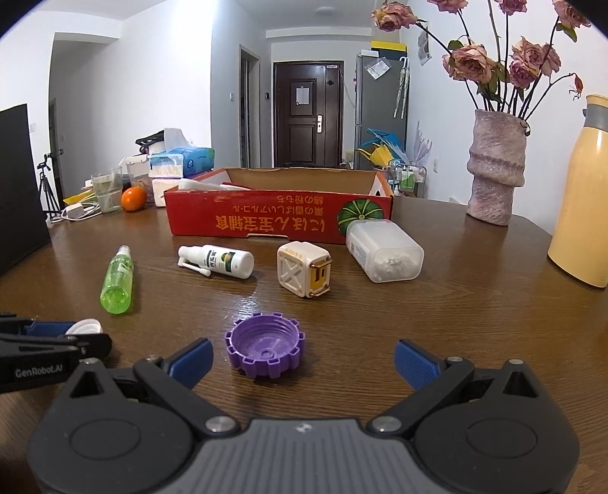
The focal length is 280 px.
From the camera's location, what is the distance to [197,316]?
0.796 feet

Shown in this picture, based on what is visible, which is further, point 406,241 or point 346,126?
point 346,126

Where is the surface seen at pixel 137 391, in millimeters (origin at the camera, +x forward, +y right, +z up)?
(74, -54, -38)

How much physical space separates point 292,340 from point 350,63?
5.005 meters

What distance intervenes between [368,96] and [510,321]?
3.094 m

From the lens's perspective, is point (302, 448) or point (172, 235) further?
point (172, 235)

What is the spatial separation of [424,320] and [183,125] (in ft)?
10.281

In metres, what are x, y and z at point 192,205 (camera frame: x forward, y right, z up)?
(0.383, -0.164, 0.102)

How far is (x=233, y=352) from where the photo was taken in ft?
0.576

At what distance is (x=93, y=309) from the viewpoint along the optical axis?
24.3 cm

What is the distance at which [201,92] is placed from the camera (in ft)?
7.626

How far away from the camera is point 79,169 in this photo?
9.511ft

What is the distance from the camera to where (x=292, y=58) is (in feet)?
12.242

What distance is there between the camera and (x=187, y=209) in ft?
1.271

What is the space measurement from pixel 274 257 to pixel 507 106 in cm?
56.5

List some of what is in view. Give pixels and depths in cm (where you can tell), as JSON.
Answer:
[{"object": "tall yellow thermos flask", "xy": [581, 197]}, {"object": "dark wooden door", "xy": [307, 114], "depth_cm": 429.0}]

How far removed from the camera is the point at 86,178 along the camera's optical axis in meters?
2.962

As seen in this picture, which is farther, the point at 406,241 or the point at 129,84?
the point at 129,84
